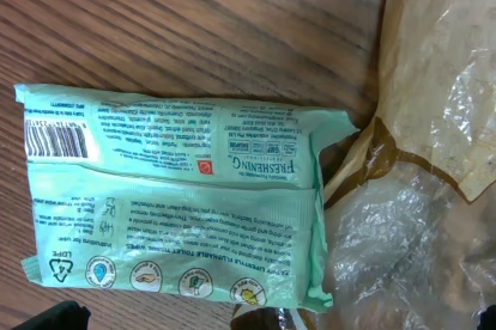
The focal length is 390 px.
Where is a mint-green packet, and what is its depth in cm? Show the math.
Pixel: (177, 181)
Edge pixels: (169, 292), (186, 99)
Span in the image = √((186 − 169)² + (292 − 99)²) = 194 px
Real span ≈ 6.8 cm
Depth = focal length × real span ÷ span in the image = 390 × 6.8 ÷ 194 = 13.7 cm
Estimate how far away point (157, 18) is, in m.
0.143
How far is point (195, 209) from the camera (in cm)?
13.3
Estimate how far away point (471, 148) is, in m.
0.110
